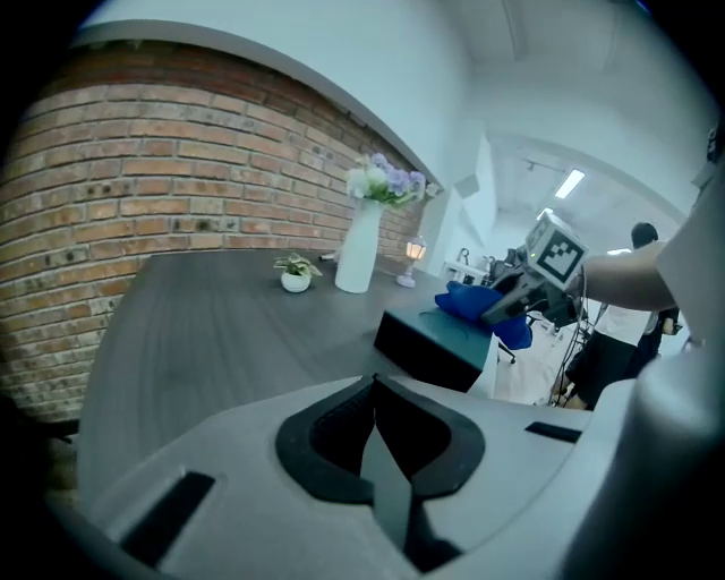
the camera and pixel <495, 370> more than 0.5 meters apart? no
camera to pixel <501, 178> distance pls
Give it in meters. 2.832 meters
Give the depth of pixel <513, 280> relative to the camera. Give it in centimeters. 24.4 centimeters
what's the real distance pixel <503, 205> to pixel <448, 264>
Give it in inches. 156.1 inches
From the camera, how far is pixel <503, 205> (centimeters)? 402.5 centimeters
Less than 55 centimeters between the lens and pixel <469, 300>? yes
